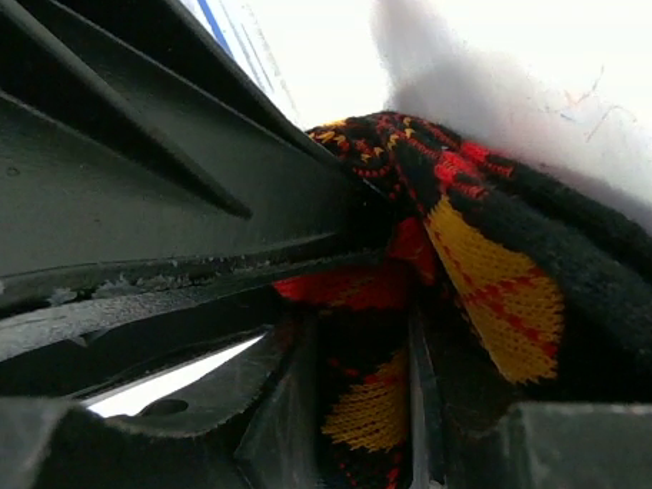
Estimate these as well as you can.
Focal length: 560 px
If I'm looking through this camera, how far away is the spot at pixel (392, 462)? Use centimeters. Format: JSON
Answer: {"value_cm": 12.5}
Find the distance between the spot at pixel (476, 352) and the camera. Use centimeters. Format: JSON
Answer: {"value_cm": 9.9}
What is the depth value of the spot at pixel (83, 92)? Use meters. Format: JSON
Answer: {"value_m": 0.078}
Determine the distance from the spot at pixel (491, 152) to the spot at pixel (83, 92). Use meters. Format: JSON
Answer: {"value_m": 0.061}
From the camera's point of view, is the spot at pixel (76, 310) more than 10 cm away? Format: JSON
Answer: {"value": false}
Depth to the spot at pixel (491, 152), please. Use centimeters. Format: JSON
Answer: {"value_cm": 9.1}
